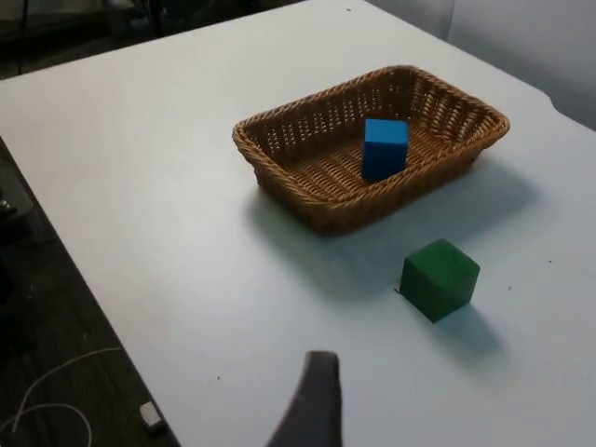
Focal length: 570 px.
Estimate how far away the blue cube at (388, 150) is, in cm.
65.0
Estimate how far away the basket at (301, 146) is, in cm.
72.2
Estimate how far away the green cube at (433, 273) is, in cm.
57.0
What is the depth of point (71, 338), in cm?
152.3
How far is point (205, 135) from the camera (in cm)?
77.1
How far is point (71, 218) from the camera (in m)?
0.644
